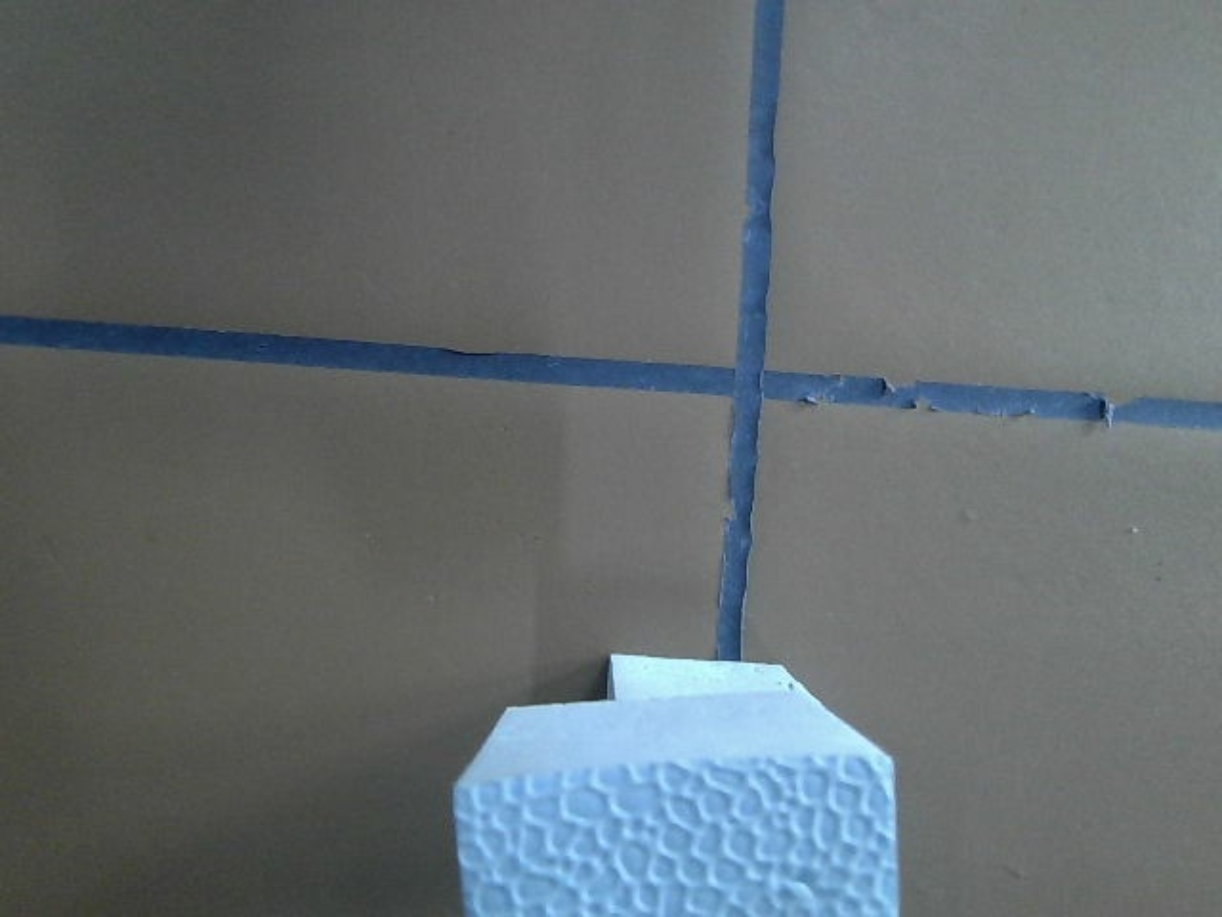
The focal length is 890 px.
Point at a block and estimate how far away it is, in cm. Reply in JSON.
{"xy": [707, 803], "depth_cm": 13.5}
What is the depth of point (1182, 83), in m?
0.312
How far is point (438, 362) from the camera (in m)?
0.303
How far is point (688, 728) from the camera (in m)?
0.151
